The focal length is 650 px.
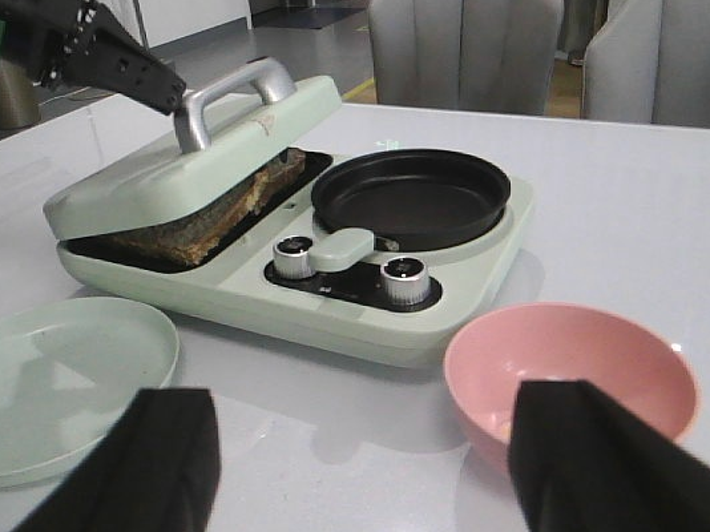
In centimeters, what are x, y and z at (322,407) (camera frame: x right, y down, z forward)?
(-2.2, 9.4, 43.6)

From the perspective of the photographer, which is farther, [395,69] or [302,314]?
[395,69]

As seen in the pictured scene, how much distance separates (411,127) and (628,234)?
1.239ft

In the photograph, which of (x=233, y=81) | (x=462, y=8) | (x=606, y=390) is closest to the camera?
(x=606, y=390)

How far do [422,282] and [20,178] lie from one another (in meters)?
0.629

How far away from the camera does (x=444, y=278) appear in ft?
1.487

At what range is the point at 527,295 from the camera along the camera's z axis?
0.531 m

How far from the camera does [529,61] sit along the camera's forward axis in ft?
5.388

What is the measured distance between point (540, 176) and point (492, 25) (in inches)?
43.43

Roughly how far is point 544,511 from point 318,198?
1.511 ft

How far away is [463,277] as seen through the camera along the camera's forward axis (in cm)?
45.3

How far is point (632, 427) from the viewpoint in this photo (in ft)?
0.281

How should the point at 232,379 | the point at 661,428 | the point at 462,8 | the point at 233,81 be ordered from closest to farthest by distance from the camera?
the point at 661,428 → the point at 232,379 → the point at 233,81 → the point at 462,8

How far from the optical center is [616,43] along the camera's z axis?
116.9 cm

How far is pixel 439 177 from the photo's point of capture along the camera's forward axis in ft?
1.962

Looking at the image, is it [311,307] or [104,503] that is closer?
[104,503]

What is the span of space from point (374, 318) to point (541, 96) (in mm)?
1399

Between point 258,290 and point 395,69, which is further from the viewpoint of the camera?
point 395,69

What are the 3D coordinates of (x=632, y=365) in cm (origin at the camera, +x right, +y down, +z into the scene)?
(16.3, 5.8, 39.1)

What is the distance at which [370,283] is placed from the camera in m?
0.449

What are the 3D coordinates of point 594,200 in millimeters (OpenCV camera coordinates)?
(243, -67, 668)

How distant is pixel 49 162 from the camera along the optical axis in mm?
874

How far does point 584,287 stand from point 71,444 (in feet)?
1.297
